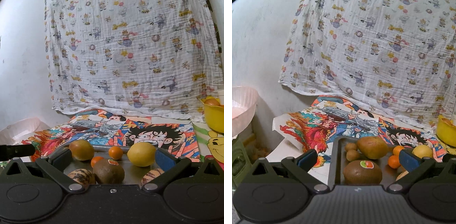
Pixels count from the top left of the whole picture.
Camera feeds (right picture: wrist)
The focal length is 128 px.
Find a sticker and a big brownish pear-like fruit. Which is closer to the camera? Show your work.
Sticker: at (367, 164), depth ≈ 19.1 cm
Big brownish pear-like fruit: at (372, 147), depth ≈ 27.7 cm
Comparison: 19.1 < 27.7
Closer: sticker
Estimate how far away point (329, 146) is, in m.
0.30
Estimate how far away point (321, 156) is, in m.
0.26
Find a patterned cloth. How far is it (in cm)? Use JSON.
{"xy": [374, 59], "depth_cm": 53.7}
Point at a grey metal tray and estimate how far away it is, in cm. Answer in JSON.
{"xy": [335, 151], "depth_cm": 26.8}
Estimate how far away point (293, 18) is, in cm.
46.7
